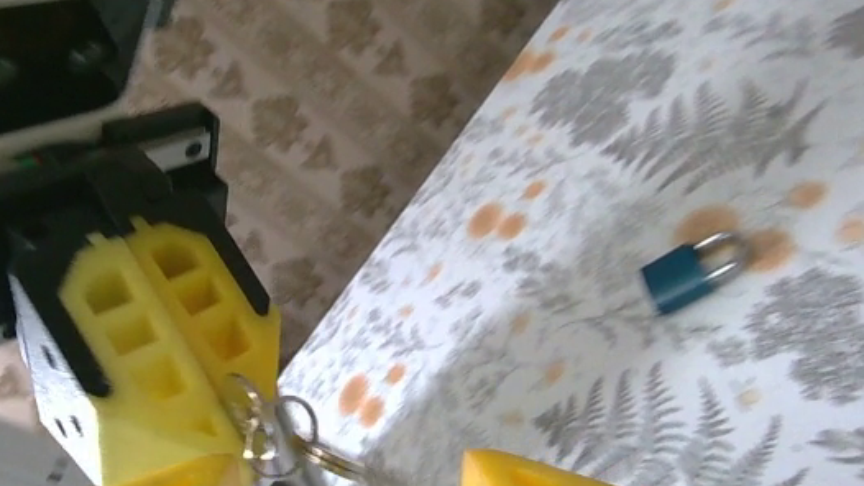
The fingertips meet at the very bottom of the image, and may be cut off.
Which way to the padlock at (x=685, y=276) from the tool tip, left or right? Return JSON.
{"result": "right"}
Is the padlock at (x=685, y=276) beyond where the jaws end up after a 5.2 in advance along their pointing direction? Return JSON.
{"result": true}
